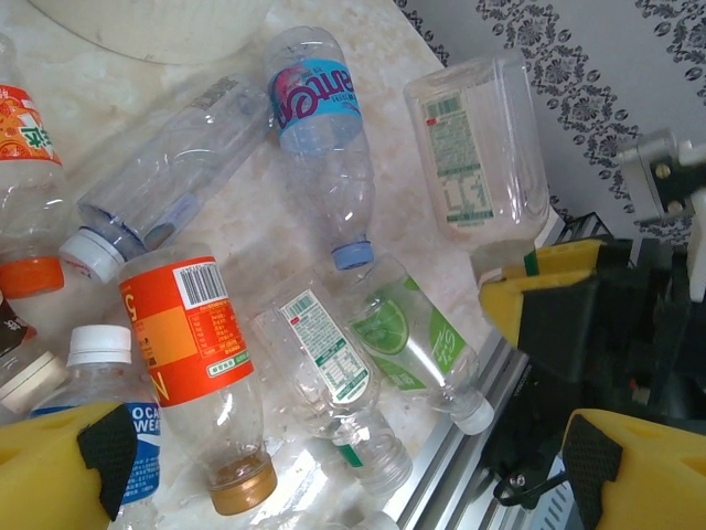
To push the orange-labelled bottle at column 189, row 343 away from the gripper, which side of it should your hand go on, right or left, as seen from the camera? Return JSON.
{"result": "right"}
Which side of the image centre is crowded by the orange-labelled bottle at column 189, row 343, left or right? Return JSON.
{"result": "left"}
